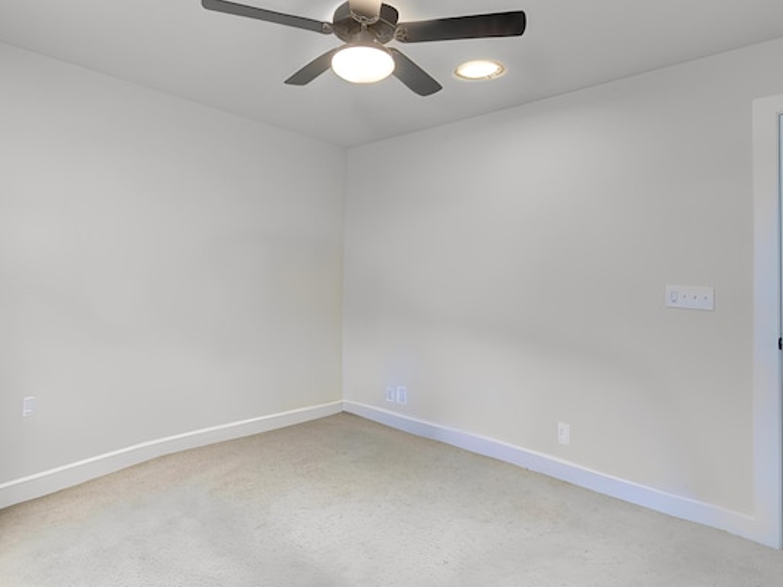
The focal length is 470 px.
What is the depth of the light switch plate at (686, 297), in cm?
252.7
